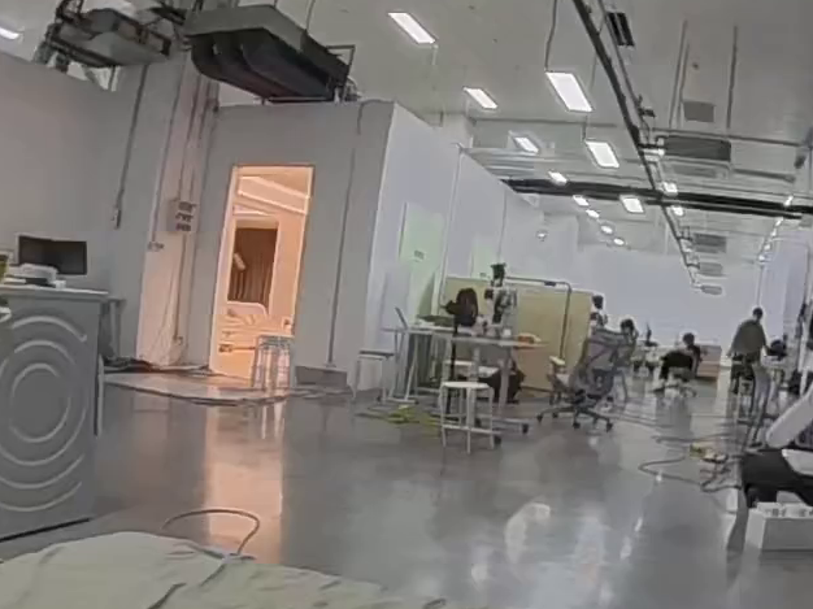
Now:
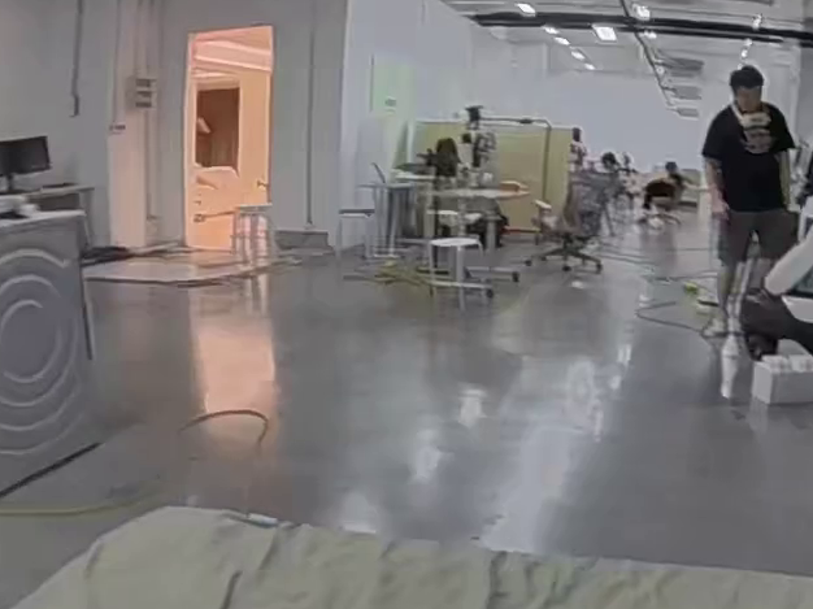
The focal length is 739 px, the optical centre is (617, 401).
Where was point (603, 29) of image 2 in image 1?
[630, 201]
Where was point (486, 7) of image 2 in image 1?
[520, 173]
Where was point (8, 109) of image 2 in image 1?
[53, 210]
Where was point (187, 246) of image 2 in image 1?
[210, 369]
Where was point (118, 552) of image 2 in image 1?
[84, 556]
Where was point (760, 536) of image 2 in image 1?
out of view
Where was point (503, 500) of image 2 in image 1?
out of view
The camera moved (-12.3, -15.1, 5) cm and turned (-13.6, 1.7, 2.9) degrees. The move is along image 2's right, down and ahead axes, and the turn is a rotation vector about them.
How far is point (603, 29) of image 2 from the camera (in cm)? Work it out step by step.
Same point in image 1: (630, 201)
Lens distortion: too large to triangulate
Depth by eye ~ 675.4 cm
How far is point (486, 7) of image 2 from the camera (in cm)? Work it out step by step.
Same point in image 1: (520, 173)
Lens distortion: too large to triangulate
Depth by eye ~ 697.2 cm
